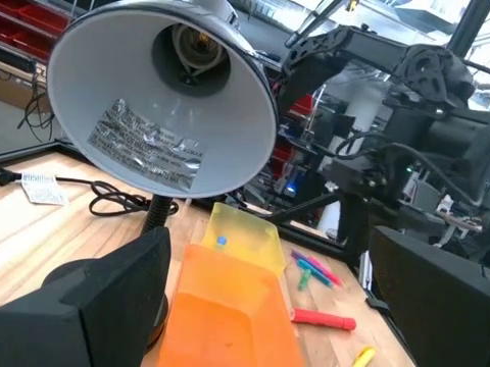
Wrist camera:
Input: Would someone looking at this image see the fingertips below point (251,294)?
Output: No.
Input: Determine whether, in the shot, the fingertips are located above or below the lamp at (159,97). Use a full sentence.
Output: In the shot, the fingertips are below the lamp at (159,97).
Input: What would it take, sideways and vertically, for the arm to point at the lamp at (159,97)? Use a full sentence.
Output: Aligning the claw with the lamp at (159,97) in the gripper frame takes 7.6 centimetres to the left and 3.3 centimetres up.
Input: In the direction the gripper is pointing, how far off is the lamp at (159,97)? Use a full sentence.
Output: Looking down the gripper's axis, the fingertips are behind the lamp at (159,97) by 17.1 centimetres.
